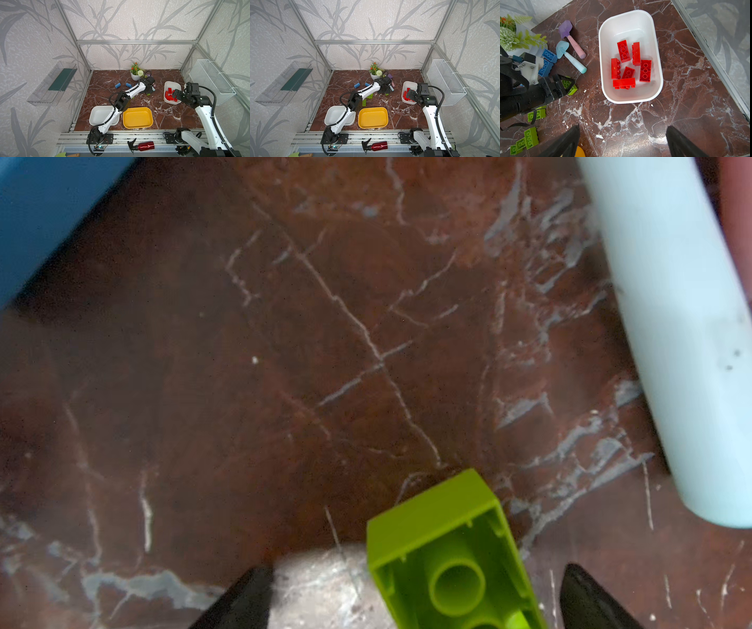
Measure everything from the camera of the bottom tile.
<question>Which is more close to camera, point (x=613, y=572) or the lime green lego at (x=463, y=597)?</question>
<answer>the lime green lego at (x=463, y=597)</answer>
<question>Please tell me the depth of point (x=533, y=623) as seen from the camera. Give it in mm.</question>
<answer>around 82 millimetres</answer>
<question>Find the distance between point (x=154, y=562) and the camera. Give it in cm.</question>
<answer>around 10.1 centimetres</answer>
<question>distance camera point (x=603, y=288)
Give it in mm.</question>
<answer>around 91 millimetres</answer>
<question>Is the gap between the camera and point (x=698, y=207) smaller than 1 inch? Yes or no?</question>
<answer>no</answer>
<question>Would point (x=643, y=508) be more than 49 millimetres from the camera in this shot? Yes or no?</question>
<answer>yes</answer>
